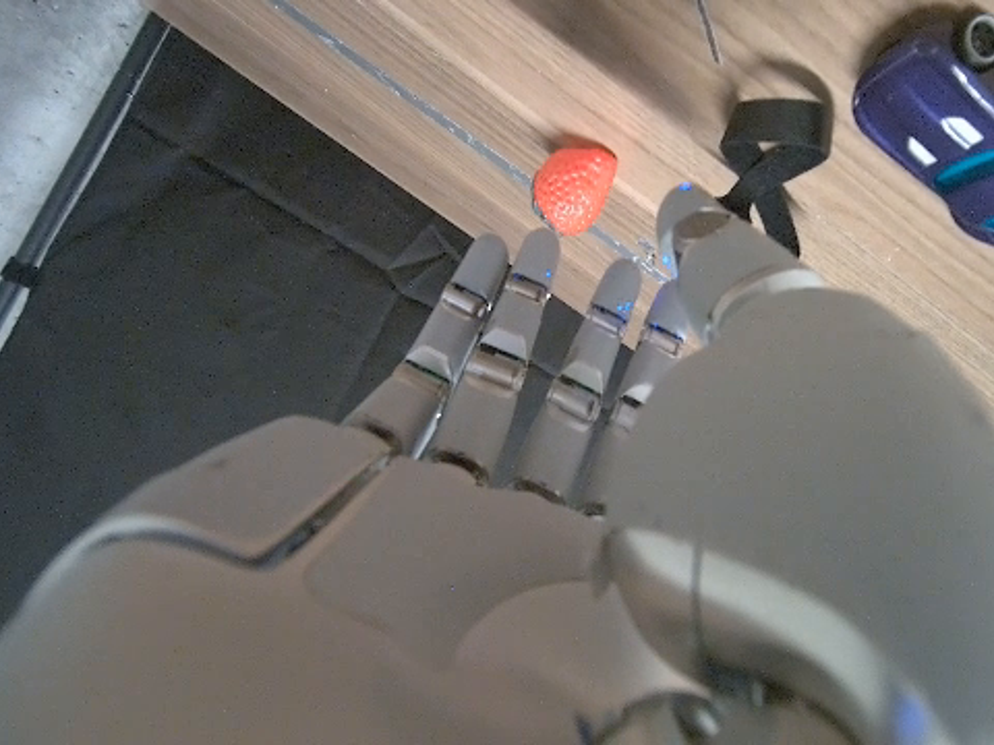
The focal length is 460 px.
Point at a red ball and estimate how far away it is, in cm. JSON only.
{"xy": [574, 183], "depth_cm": 23.3}
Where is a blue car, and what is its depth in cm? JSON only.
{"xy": [990, 137], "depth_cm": 11.1}
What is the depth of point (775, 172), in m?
0.166
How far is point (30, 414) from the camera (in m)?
0.539
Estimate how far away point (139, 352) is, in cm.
54.8
